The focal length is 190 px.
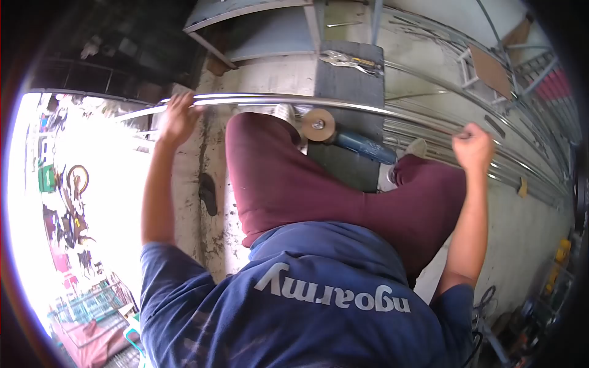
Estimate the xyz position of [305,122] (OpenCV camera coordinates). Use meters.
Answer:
(0.017, -0.187, 0.517)

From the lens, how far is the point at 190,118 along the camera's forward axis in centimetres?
37.8

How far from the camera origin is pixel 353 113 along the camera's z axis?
0.585 m

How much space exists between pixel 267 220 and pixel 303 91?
843 mm

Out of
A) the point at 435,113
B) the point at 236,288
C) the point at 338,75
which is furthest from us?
the point at 435,113

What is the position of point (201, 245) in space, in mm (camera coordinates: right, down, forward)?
(-726, 427, 1230)

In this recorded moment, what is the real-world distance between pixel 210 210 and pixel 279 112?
2.595 ft

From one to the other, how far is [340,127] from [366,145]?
0.125 meters

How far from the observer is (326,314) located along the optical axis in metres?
0.212

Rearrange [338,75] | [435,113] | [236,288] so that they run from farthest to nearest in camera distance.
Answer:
[435,113] → [338,75] → [236,288]

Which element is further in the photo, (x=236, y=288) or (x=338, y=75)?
(x=338, y=75)

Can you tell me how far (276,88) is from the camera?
1.010m

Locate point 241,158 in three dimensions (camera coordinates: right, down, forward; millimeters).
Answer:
(-147, -76, 460)

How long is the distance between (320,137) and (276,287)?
412 mm

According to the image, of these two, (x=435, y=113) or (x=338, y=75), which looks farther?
(x=435, y=113)

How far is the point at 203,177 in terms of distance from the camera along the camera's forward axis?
1173 mm

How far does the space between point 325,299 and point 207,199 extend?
115.0cm

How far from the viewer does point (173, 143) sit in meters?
0.358

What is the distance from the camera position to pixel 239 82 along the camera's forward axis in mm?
1061

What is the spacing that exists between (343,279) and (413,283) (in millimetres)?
320

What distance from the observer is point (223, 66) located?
3.246 ft

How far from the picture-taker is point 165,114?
1.191 feet
